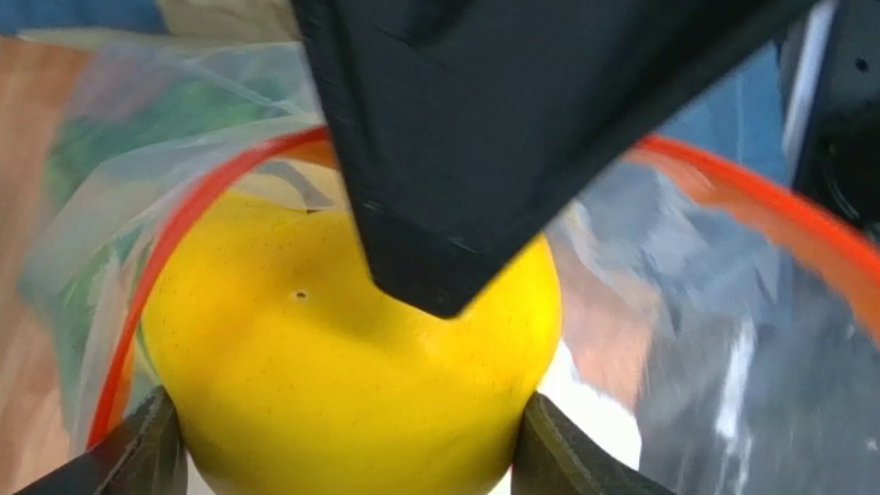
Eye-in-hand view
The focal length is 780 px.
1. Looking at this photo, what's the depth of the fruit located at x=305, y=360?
4.7 inches.
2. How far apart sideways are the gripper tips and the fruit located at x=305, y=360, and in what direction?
Left 0.3 inches.
